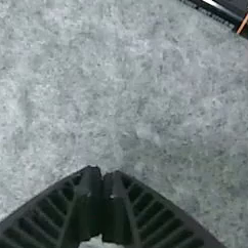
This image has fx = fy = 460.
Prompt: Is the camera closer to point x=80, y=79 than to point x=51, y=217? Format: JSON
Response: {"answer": false}

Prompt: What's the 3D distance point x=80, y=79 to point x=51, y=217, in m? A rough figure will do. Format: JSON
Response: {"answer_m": 0.05}

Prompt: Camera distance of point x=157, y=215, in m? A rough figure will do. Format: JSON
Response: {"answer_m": 0.11}

